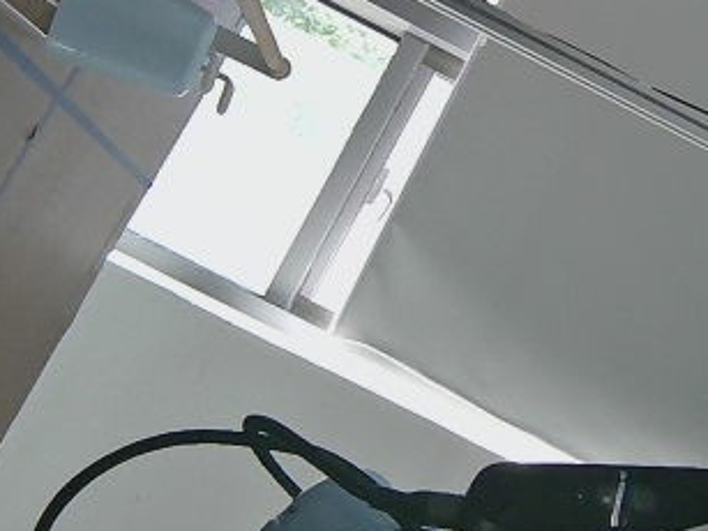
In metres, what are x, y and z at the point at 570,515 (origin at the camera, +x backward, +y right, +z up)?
(-0.351, 0.071, -0.082)

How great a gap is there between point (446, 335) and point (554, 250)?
0.34 meters

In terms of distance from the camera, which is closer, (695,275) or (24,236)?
(24,236)

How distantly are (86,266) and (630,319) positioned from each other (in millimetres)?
1629

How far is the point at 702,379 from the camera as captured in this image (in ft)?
8.38

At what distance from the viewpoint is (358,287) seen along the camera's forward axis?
2621 millimetres

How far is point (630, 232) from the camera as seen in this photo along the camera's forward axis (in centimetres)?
257.8

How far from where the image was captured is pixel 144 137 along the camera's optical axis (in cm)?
122.9

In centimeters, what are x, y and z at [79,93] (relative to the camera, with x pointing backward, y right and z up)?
(-98.9, -24.1, 15.3)

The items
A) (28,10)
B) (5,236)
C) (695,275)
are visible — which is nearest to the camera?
(28,10)

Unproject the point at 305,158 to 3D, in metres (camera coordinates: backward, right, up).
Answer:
(-2.794, -0.122, 0.277)

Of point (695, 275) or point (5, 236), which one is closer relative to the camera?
point (5, 236)

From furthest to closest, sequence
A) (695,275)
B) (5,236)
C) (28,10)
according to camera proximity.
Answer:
(695,275), (5,236), (28,10)

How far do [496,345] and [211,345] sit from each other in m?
0.67

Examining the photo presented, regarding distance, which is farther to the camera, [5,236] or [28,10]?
[5,236]

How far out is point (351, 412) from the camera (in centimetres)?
245.9

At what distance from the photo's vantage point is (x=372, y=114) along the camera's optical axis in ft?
9.09

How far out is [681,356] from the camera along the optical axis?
2.56m

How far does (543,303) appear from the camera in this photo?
8.485 feet

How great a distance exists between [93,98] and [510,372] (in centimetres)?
172.4

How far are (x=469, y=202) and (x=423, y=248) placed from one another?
0.525 ft

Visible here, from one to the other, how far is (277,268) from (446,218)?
1.488 feet

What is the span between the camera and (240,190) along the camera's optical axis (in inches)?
110.05
